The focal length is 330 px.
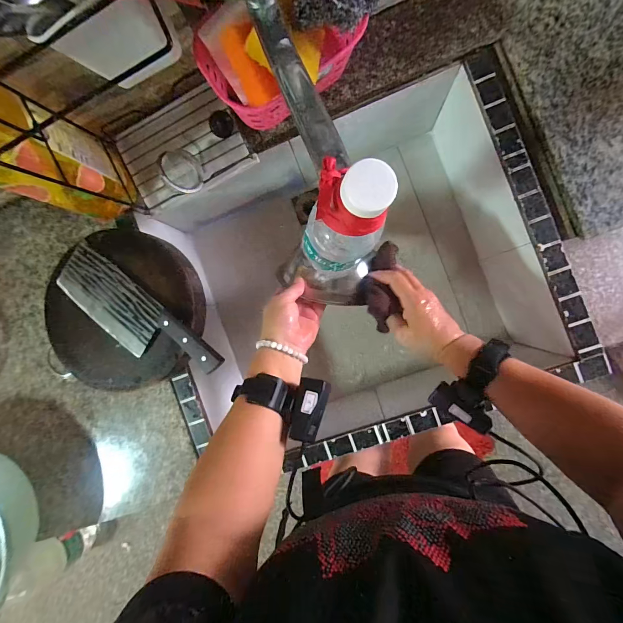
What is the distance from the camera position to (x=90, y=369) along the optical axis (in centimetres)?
51.8

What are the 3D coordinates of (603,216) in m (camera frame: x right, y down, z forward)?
(0.419, -0.136, 0.467)

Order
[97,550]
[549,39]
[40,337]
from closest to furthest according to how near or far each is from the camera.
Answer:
[549,39]
[40,337]
[97,550]

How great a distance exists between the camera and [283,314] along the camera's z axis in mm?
420

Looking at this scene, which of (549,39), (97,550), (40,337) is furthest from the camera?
(97,550)

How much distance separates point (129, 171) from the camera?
1.703 feet

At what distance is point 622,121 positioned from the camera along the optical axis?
45.8 centimetres

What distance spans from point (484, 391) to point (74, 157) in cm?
57.0

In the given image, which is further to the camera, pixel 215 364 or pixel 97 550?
pixel 97 550

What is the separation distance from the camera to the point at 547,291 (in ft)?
1.615

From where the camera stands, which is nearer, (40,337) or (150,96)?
(150,96)

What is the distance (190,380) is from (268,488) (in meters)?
0.274

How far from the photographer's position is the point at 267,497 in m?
0.336

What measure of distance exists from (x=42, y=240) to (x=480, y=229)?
0.809m

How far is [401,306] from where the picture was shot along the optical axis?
1.409 feet

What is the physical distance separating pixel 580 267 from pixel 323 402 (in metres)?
1.248

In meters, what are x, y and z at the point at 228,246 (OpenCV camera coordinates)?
(-0.180, -0.142, 0.707)

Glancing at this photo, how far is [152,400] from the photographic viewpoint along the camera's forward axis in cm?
55.0

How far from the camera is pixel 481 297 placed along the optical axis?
66.4 centimetres

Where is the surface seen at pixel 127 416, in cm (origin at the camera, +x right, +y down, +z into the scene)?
(-31.7, 18.1, 56.1)

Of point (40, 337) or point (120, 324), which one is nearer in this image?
point (120, 324)

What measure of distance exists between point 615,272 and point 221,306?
1.349 metres

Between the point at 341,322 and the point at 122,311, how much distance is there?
41.0cm
